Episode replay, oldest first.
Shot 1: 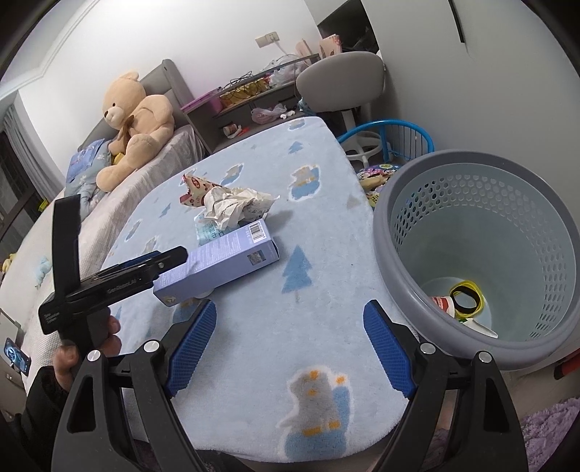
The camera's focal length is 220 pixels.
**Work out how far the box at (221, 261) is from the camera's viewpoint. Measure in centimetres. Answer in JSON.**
{"value_cm": 21.9}

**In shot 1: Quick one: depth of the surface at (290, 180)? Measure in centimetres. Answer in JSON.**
{"value_cm": 34.1}

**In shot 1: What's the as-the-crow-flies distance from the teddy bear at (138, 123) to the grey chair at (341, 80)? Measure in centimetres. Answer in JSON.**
{"value_cm": 136.2}

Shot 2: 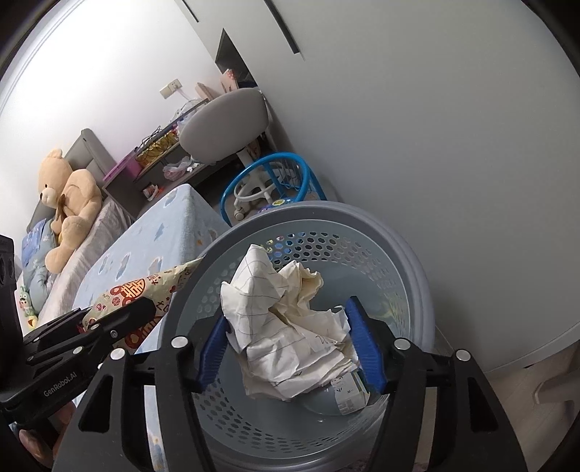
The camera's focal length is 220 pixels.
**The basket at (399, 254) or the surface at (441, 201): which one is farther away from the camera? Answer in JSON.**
{"value": "surface at (441, 201)"}

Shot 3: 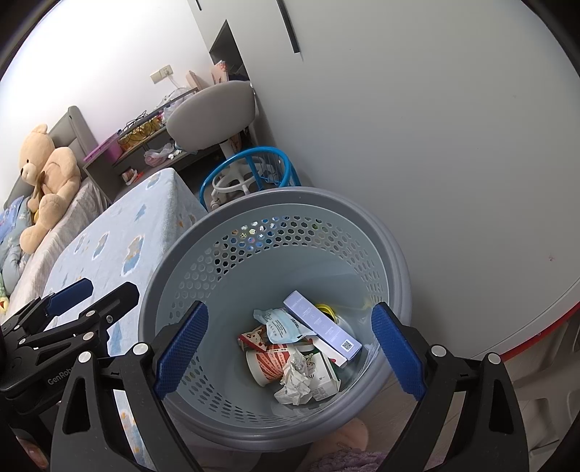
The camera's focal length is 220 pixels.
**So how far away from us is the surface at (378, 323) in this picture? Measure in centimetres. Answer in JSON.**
{"value_cm": 10.1}

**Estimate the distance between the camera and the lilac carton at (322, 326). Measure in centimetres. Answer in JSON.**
{"value_cm": 32.9}

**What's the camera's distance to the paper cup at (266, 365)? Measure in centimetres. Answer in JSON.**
{"value_cm": 31.4}

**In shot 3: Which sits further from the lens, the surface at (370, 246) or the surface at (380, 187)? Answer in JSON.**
{"value": "surface at (380, 187)"}

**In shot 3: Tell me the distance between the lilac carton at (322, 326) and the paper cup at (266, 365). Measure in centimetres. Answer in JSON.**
{"value_cm": 10.9}

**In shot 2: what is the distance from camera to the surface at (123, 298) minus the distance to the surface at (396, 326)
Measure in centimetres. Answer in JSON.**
{"value_cm": -7.5}

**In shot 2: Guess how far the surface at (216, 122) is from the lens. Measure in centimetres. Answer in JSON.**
{"value_cm": 67.7}

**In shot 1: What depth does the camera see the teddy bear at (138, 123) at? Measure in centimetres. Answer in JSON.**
{"value_cm": 111.8}

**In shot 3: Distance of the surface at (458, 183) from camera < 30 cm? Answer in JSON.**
{"value": true}

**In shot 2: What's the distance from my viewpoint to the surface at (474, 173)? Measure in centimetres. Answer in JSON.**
{"value_cm": 15.0}

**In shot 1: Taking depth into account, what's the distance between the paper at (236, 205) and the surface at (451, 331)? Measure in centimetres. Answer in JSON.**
{"value_cm": 23.6}

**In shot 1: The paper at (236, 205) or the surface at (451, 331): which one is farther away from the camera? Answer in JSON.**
{"value": "paper at (236, 205)"}

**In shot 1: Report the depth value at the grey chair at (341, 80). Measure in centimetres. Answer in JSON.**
{"value_cm": 62.8}

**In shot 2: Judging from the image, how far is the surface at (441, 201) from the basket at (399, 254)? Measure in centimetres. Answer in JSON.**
{"value_cm": 14.6}

